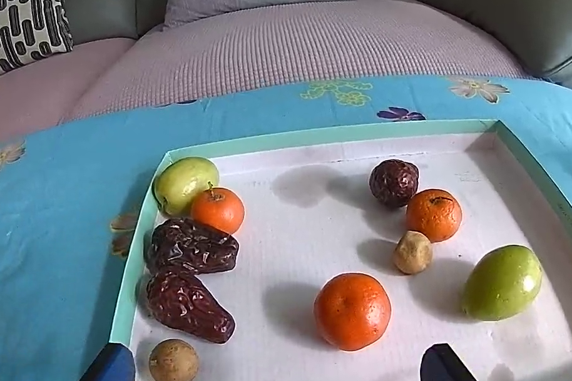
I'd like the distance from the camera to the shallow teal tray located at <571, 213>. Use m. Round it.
Roughly 0.21 m

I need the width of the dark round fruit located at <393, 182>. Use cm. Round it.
Roughly 3 cm

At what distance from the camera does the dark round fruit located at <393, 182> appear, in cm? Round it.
Roughly 25 cm

